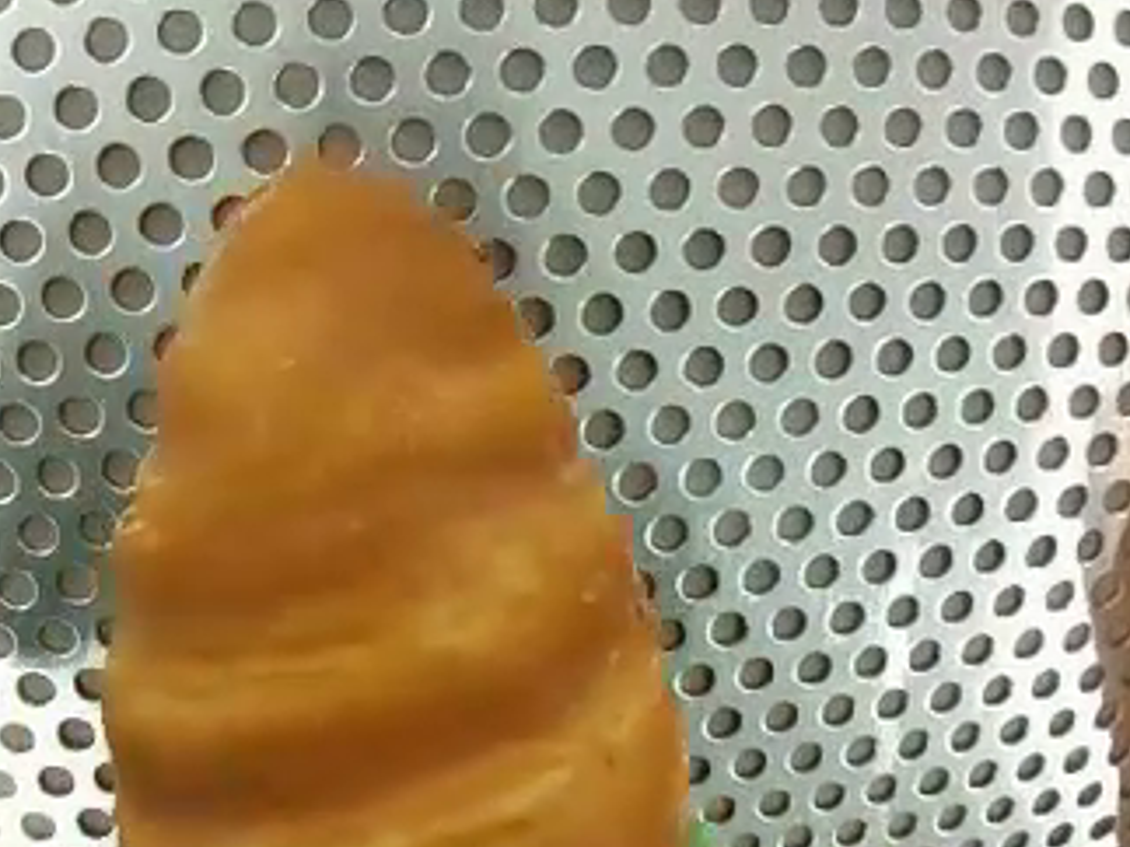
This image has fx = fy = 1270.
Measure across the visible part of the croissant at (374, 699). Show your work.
True size ≈ 5.5 cm
Edge pixels: (106, 687), (675, 714)
Size in pixels = √((675 - 106)² + (714 - 687)²) = 570 px
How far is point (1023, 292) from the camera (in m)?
0.15
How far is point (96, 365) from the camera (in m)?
0.14
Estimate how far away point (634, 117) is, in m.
0.14
